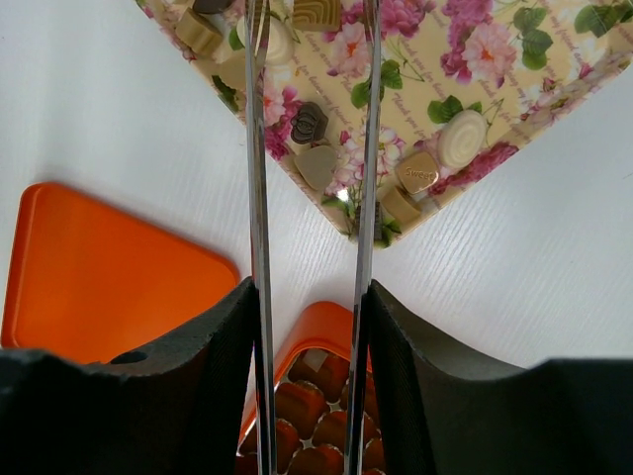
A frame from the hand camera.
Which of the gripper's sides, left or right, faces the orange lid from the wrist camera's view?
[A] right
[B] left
B
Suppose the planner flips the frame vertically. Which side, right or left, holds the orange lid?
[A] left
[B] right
A
